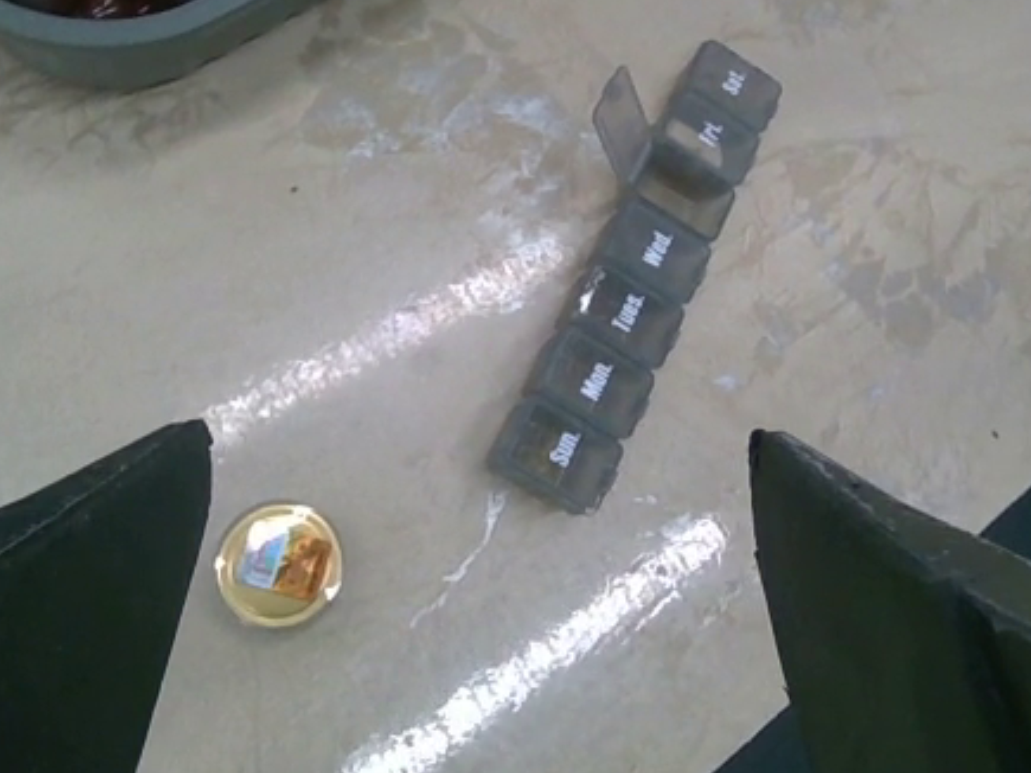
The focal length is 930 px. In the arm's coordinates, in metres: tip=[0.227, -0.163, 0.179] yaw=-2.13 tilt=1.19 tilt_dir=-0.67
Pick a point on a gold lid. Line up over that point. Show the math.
Gold lid: at (278, 567)
Where the gripper would land: (353, 531)
Gap right in the image ≈ -0.024 m
Gap up in the image ≈ -0.013 m
Image right, in the arm's axes = (cos(yaw), sin(yaw)) = (cos(-2.13), sin(-2.13)) = (-0.531, -0.848)
Image up, in the arm's axes = (-sin(yaw), cos(yaw)) = (0.848, -0.531)
Move = gap right × image right + gap up × image up = -0.024 × (-0.531, -0.848) + (-0.013) × (0.848, -0.531) = (0.002, 0.027) m
Goal = tip + move = (0.227, -0.163) + (0.002, 0.027) = (0.229, -0.136) m
Distance to move = √(0.002² + 0.027²) = 0.027 m
Lined up to begin with (within 0.02 m)? 0.027 ≥ 0.02, so no
